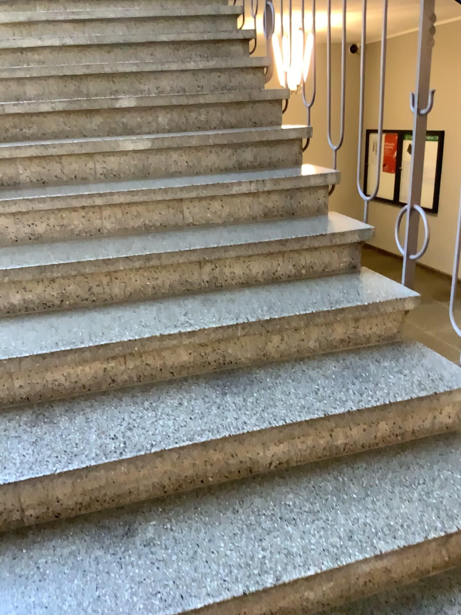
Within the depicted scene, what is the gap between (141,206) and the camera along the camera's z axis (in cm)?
194

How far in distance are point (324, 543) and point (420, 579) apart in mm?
284

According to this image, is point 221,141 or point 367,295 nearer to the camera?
point 367,295

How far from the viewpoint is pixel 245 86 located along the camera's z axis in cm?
249

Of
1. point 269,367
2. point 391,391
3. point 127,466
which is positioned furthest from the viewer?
point 269,367

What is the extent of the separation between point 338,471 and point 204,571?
47cm

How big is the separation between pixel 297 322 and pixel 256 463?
0.45 meters

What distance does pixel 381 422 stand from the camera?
1.44m

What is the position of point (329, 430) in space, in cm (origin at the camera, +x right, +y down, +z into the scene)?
(27, 35, 138)

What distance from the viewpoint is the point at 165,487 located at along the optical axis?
1310 millimetres

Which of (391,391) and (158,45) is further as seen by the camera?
(158,45)

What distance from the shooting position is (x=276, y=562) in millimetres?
1100

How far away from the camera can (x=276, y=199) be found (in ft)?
6.73

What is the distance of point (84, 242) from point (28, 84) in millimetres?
1152

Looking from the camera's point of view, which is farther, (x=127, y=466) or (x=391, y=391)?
(x=391, y=391)

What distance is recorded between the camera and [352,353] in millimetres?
1650

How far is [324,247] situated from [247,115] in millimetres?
977

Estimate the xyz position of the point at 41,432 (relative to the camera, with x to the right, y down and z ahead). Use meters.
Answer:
(-0.48, 0.34, 1.32)

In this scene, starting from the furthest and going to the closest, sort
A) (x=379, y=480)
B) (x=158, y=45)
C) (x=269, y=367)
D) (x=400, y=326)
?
(x=158, y=45) → (x=400, y=326) → (x=269, y=367) → (x=379, y=480)

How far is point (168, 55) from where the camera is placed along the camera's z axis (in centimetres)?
263

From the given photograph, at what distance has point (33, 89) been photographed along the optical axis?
249 cm

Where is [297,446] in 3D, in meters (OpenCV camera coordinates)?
(0.18, 0.39, 1.37)

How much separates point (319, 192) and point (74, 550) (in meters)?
1.56
